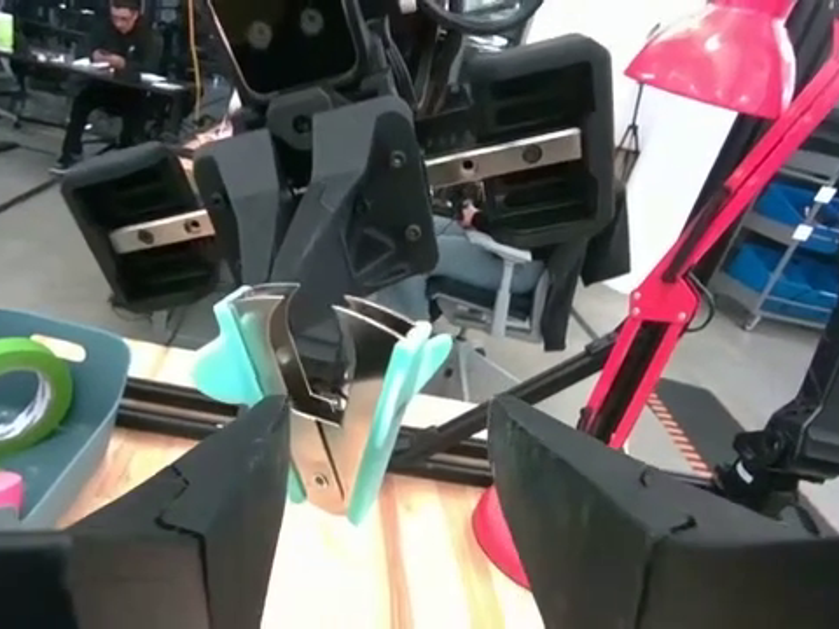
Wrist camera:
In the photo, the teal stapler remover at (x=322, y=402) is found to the left of the gripper.
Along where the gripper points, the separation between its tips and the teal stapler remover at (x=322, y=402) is 0.018 meters.
